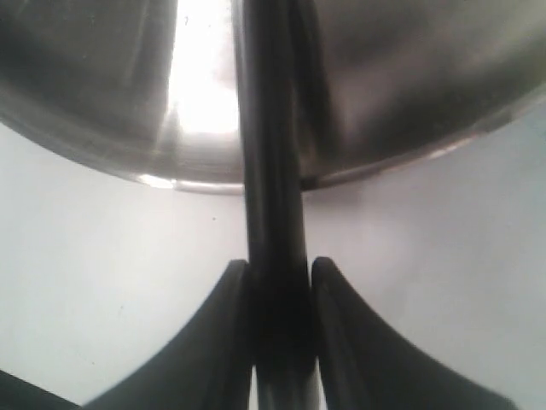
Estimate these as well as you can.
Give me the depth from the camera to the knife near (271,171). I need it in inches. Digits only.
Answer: 4.2
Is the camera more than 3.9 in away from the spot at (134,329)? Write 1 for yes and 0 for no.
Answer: 1
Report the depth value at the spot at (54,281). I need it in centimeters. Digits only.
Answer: 18.5
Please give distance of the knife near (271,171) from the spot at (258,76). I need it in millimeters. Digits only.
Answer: 25
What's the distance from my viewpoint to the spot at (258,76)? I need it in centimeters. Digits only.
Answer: 10.9
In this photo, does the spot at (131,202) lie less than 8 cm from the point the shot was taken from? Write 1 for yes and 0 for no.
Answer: 0
